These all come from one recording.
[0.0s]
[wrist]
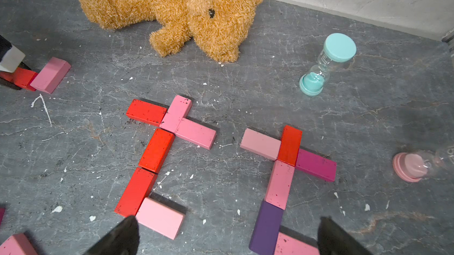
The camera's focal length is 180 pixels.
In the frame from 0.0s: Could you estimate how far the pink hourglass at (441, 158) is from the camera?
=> 23.8cm
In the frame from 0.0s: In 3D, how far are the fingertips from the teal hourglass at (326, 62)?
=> 26.7cm
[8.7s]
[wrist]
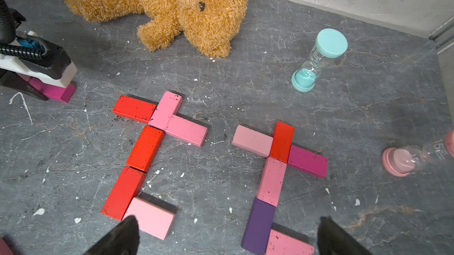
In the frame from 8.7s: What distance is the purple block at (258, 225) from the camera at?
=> 24.3cm
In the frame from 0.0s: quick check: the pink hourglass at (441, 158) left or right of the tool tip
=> right
